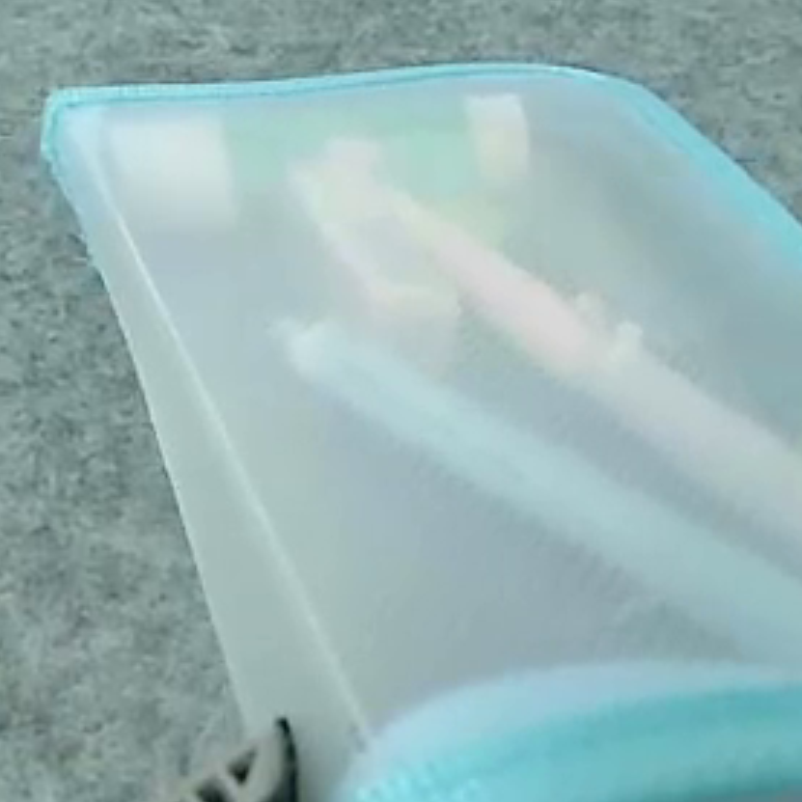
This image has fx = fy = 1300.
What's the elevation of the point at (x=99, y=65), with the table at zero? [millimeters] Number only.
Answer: 0
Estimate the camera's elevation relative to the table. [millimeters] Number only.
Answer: 192
